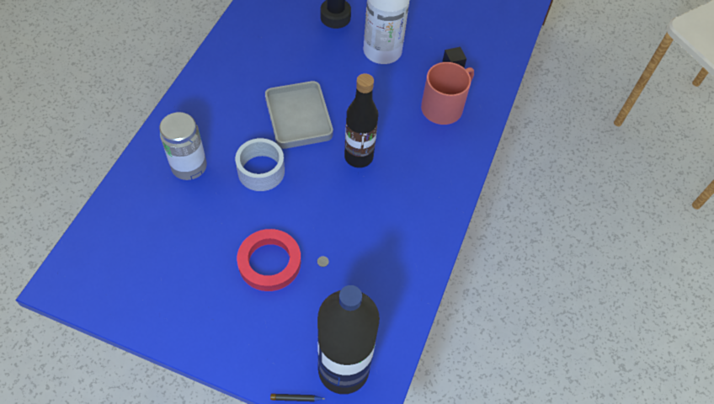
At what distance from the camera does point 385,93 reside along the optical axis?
1.50 m

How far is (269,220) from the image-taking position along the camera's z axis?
1.32 meters

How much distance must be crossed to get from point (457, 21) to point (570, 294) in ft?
2.98

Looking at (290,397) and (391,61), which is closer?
(290,397)

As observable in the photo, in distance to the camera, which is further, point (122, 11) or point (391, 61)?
point (122, 11)

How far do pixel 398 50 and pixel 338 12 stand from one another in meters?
0.17

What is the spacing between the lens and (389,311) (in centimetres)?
123.2

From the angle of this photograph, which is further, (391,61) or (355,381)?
(391,61)

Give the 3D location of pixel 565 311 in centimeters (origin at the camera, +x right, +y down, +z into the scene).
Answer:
(60.9, 32.1, 201.3)

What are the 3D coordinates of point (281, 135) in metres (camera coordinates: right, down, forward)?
(-0.155, -0.138, 1.420)

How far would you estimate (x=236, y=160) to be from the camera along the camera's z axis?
1328 millimetres

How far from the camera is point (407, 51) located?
156.1 cm

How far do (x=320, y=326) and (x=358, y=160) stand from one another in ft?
1.58

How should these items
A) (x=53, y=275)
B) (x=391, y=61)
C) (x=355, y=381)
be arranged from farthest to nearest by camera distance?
1. (x=391, y=61)
2. (x=53, y=275)
3. (x=355, y=381)

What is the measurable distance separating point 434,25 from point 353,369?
2.927 ft

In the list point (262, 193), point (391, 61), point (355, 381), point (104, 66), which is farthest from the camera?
point (104, 66)

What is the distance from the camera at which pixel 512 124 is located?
236.3cm

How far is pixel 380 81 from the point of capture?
1.51 m

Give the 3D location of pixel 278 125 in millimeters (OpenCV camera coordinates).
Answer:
(-164, -158, 1432)

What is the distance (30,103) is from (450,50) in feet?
5.01

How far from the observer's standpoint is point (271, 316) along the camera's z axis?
3.993 feet

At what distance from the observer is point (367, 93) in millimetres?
1217

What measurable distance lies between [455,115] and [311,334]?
554 mm
